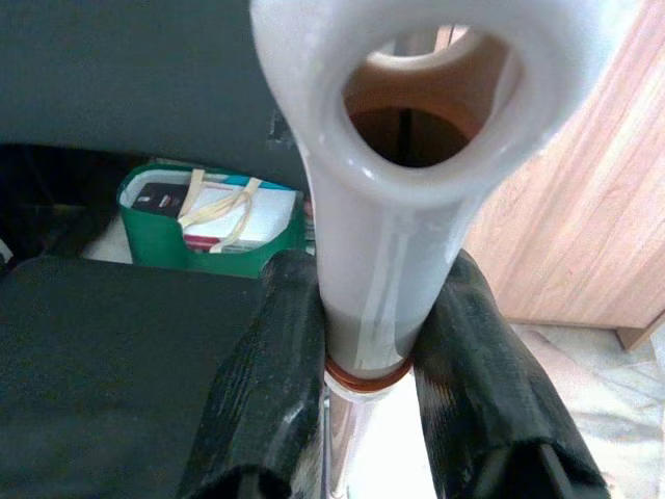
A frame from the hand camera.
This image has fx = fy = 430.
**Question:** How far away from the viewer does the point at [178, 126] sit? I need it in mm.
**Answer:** 357 mm

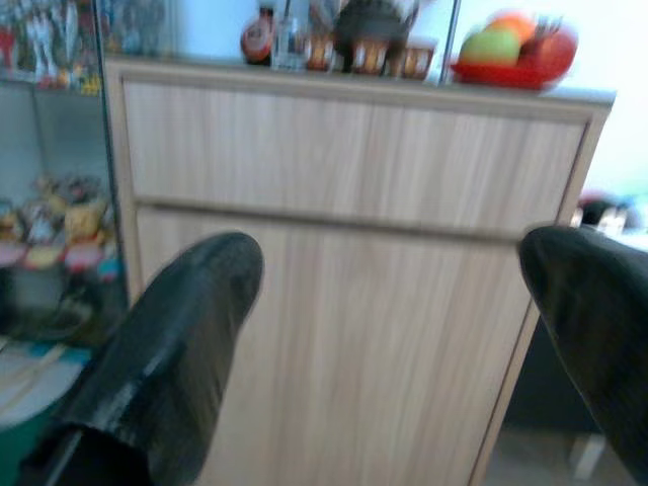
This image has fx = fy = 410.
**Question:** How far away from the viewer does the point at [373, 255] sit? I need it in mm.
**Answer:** 567 mm

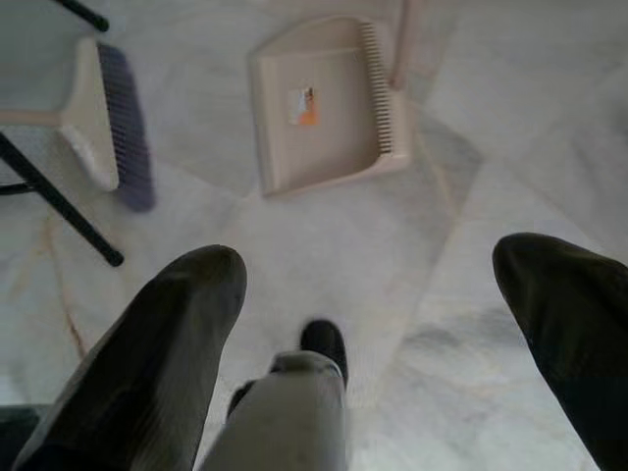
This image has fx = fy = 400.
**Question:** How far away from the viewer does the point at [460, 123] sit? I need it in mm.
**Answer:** 649 mm

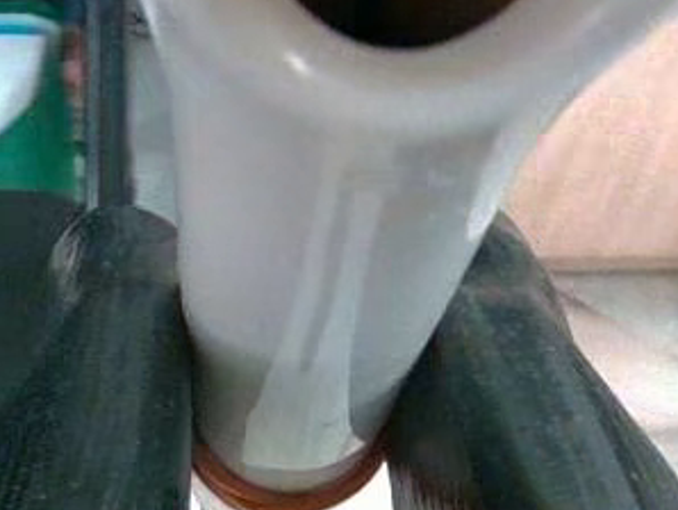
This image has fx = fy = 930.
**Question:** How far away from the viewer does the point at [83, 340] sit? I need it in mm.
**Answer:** 70 mm

